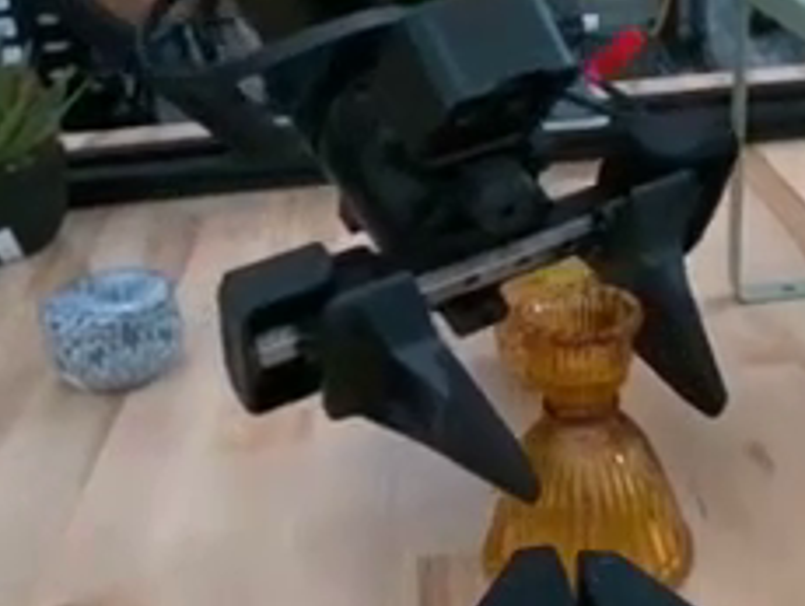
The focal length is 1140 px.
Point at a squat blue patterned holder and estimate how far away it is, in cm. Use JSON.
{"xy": [110, 317], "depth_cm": 51.0}
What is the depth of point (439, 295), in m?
0.370
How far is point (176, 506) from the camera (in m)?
0.434
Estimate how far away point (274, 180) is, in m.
0.757
